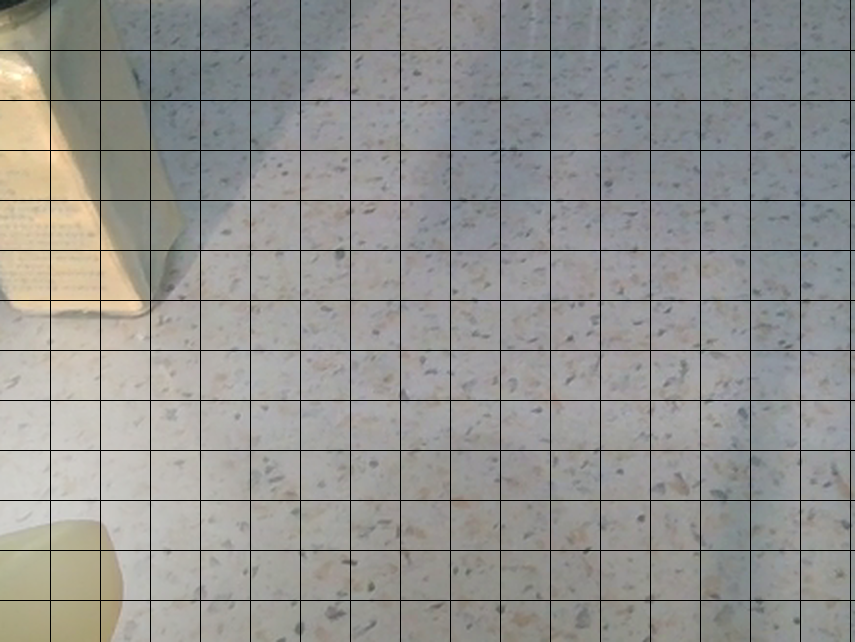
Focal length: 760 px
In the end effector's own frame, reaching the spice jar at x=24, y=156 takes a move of 4 inches to the left, 1 inch up and 4 inches forward.
